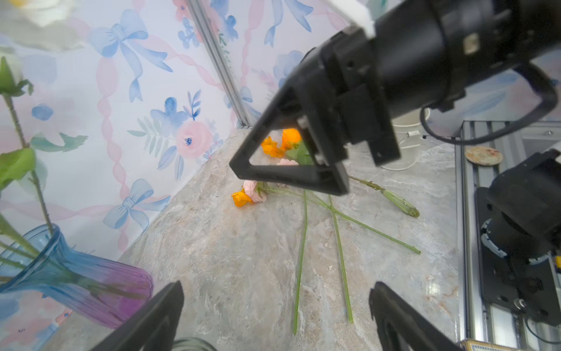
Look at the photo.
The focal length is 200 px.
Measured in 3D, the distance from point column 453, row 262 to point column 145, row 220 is 0.745 m.
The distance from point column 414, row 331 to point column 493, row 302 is 0.340 m.
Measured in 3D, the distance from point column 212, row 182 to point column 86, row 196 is 0.303 m.
